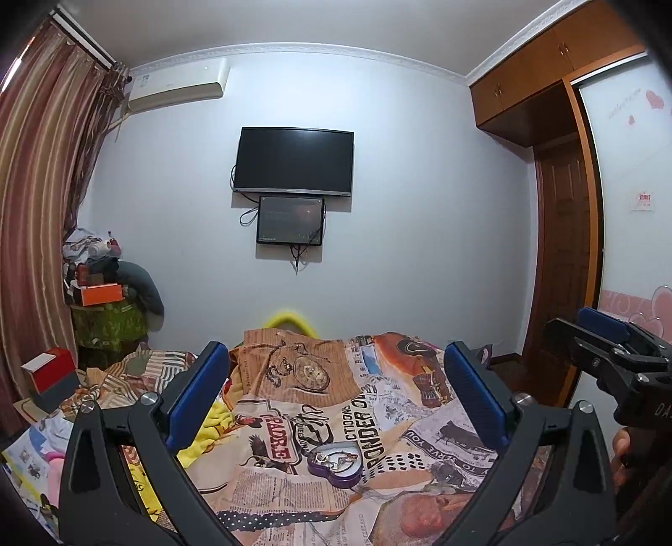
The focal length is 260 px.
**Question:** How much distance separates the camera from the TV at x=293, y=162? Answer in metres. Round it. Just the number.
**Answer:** 1.5

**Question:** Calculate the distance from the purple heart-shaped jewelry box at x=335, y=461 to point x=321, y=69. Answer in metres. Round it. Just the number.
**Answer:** 2.2

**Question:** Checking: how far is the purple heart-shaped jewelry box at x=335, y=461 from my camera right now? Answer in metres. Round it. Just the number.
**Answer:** 0.4

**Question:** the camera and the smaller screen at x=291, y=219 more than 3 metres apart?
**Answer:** No

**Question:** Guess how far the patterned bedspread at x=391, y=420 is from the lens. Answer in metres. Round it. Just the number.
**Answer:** 0.5

